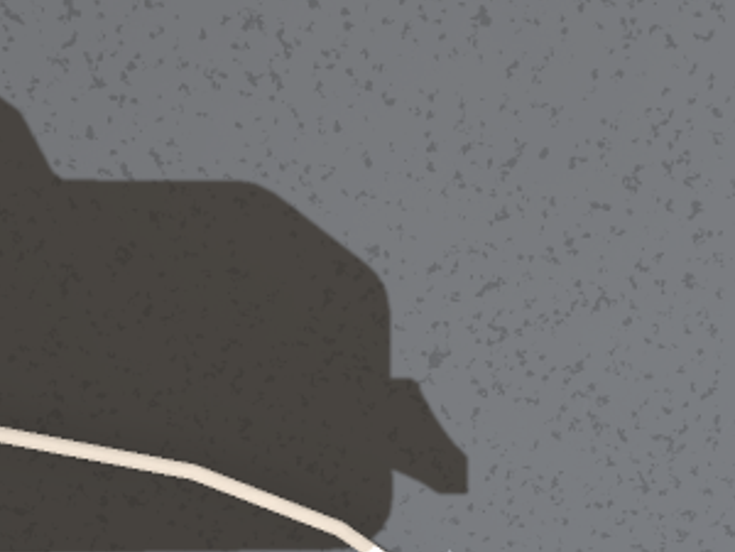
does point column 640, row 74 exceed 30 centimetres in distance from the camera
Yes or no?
No
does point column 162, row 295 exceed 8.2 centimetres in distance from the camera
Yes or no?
Yes
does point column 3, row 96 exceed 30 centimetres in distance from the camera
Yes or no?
No
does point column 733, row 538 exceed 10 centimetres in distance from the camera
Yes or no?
Yes
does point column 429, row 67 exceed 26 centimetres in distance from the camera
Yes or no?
No
